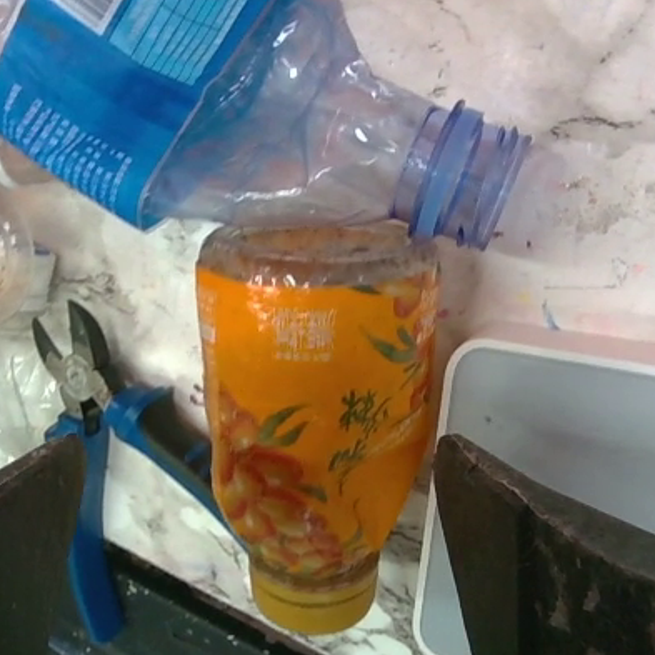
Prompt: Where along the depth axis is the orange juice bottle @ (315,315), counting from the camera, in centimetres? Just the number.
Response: 14.4

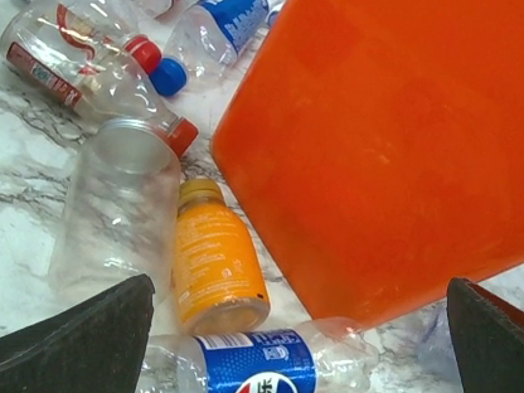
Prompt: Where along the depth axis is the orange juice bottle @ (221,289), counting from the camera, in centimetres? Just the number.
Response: 32.4

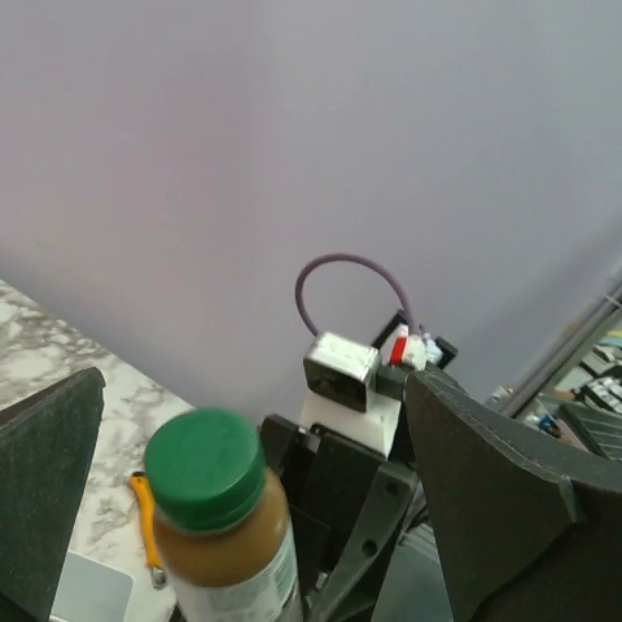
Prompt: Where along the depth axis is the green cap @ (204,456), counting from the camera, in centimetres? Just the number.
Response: 16.8

